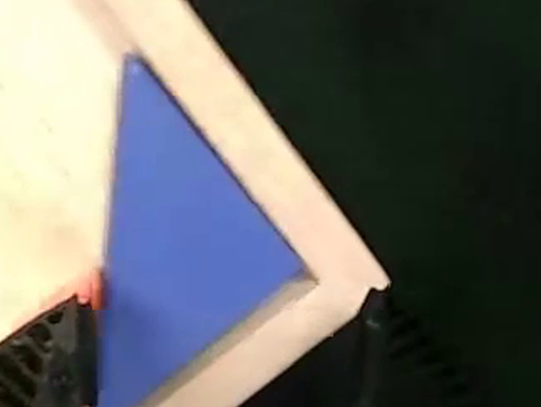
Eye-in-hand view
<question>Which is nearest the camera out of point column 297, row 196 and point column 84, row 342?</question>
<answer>Point column 84, row 342</answer>
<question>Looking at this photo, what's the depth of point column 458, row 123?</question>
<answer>Approximately 15.2 cm</answer>
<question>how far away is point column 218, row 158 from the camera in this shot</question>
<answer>Approximately 13.7 cm</answer>
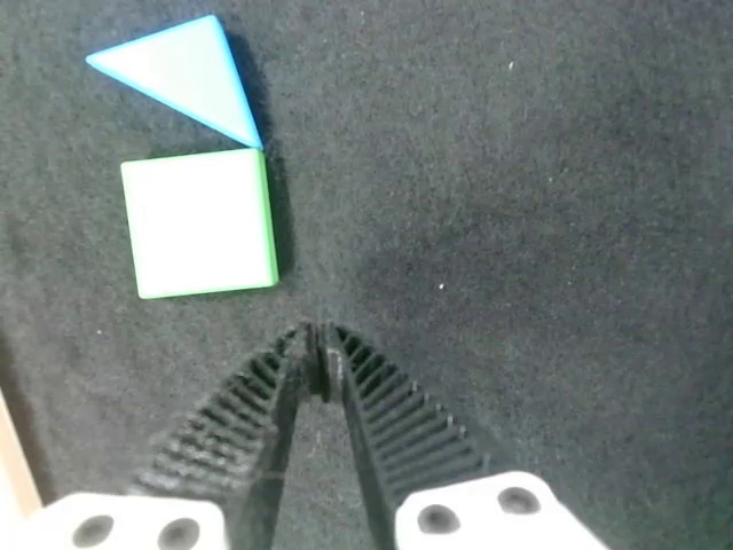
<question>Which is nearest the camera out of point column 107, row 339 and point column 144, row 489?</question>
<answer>Point column 144, row 489</answer>
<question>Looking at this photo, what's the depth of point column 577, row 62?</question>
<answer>Approximately 13.3 cm</answer>
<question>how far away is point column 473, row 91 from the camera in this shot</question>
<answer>Approximately 13.4 cm</answer>
